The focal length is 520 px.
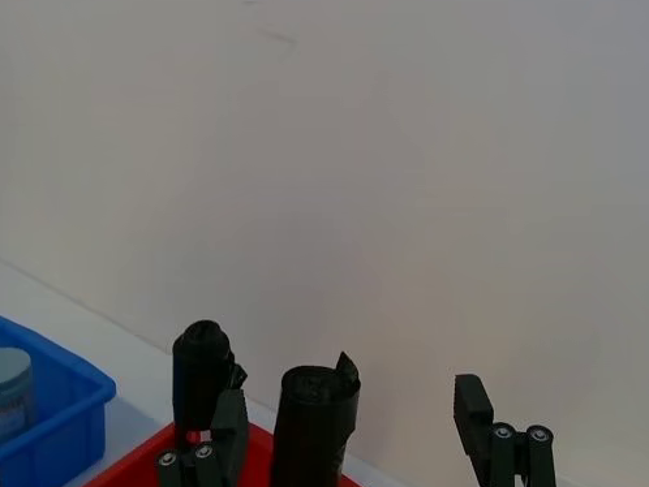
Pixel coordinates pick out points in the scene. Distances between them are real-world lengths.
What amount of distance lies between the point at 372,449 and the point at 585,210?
28.5 cm

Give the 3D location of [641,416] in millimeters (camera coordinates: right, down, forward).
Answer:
(210, 114, 333)

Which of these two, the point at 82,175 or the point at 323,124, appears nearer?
the point at 323,124

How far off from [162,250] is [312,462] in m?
0.311

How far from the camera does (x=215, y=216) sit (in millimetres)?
487

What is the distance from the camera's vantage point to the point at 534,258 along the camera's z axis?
1.120 feet

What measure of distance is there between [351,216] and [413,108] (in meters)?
0.099

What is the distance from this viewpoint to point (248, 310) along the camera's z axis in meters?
0.499

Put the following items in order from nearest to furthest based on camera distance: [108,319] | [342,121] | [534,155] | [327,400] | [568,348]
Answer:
[327,400] → [534,155] → [568,348] → [342,121] → [108,319]

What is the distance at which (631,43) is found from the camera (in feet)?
0.911

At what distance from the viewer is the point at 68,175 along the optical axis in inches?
23.38

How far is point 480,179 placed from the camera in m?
0.346

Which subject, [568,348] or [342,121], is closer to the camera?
[568,348]

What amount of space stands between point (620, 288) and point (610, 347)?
0.042m

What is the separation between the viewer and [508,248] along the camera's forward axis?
1.144 ft

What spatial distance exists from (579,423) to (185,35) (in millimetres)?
441

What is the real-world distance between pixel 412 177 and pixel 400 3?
120 mm

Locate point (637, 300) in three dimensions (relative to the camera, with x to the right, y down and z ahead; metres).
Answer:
(0.196, 0.035, 0.314)

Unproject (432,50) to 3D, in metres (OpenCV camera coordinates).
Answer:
(0.072, -0.130, 0.338)

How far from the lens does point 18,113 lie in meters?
0.612

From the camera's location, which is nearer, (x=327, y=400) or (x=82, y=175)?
(x=327, y=400)

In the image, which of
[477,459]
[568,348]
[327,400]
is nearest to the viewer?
[477,459]

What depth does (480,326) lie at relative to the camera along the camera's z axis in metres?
0.377
